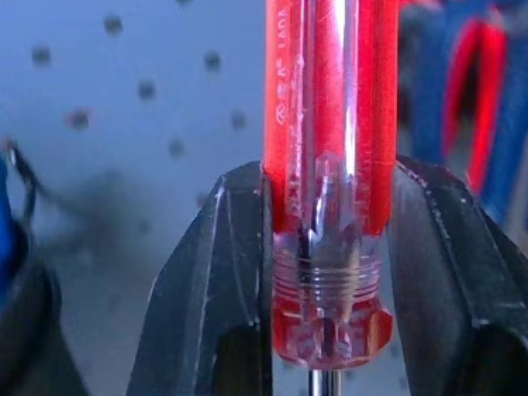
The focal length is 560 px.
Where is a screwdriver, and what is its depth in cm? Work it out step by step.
Location: (330, 135)
Opposite edges: (264, 150), (394, 153)
Size in the image = √((394 − 264)² + (153 − 150)²) = 130 px
Real size ≈ 2.3 cm
Distance from the camera = focal length × real size / size in the image = 560 × 2.3 / 130 = 9.9 cm
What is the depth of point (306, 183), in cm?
9.5
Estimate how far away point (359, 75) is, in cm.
9.1
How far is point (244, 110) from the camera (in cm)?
19.8
